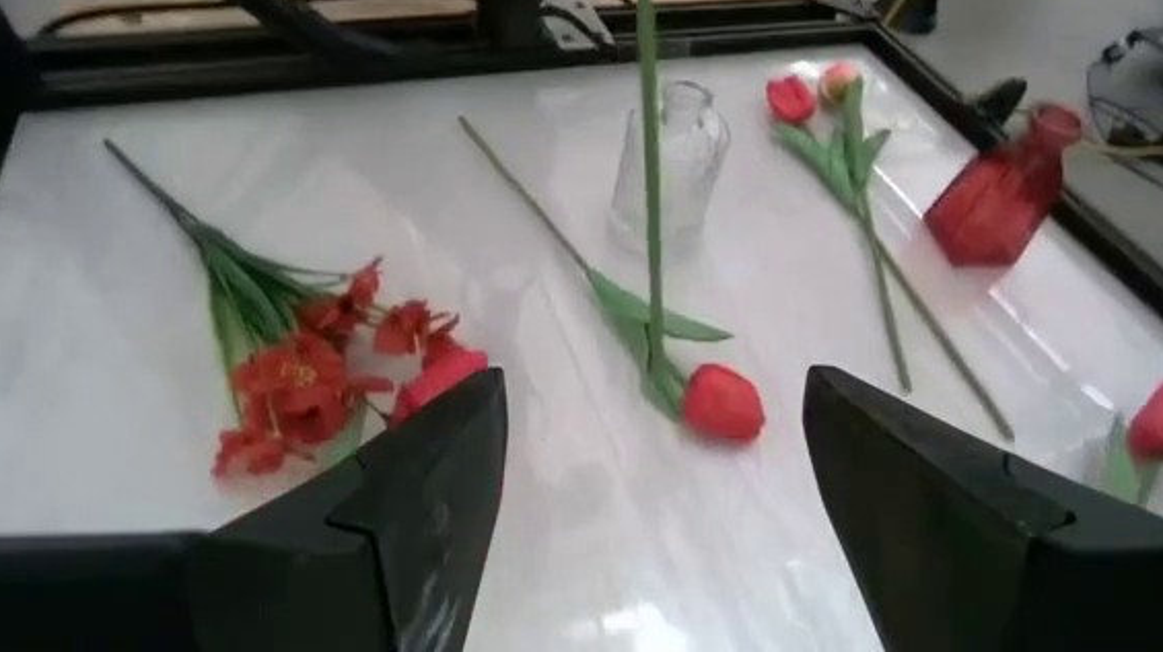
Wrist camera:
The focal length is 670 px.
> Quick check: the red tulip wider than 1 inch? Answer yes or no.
yes
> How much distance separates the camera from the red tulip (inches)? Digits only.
13.5
